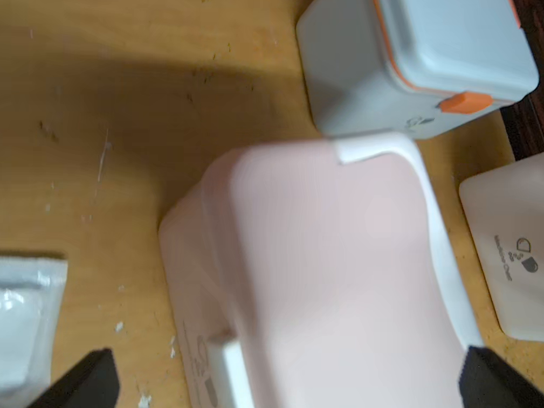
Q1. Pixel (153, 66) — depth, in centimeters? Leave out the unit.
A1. 32.3

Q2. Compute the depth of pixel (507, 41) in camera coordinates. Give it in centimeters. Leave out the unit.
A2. 35.3

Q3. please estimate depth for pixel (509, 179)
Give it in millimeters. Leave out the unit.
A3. 443

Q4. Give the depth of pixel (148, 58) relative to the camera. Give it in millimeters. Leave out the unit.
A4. 323

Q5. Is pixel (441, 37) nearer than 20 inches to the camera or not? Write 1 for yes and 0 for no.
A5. 1

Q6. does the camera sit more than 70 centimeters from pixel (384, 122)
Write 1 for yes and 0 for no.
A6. 0

